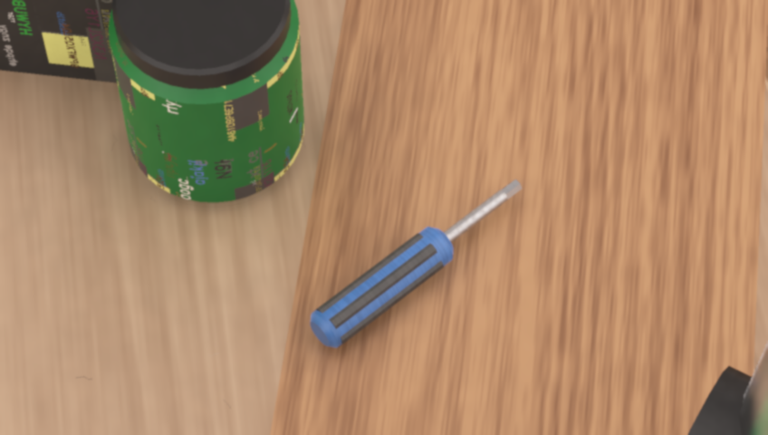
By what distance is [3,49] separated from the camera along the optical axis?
1029 mm

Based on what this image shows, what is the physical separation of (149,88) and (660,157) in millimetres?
267

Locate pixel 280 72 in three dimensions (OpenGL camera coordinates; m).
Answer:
(-0.048, 0.067, -0.936)

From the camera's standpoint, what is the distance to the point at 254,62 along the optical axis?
91.8cm

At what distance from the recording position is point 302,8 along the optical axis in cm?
106.9

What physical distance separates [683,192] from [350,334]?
18.9cm

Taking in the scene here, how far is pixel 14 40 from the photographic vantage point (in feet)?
3.349

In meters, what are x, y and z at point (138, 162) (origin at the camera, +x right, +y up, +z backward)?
(-0.123, 0.027, -1.006)

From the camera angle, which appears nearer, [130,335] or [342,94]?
[130,335]

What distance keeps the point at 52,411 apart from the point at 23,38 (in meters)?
0.197

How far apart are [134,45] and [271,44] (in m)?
0.062

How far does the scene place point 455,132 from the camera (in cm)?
102.7

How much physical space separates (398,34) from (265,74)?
0.478ft

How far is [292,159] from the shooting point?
1009mm

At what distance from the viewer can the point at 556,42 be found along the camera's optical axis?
1.057 m

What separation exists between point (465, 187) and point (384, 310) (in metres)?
0.088

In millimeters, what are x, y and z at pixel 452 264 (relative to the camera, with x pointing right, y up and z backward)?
(34, -23, -988)

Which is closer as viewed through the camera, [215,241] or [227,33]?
[227,33]

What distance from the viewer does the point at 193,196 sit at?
3.269 ft

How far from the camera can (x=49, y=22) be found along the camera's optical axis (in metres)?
1.003
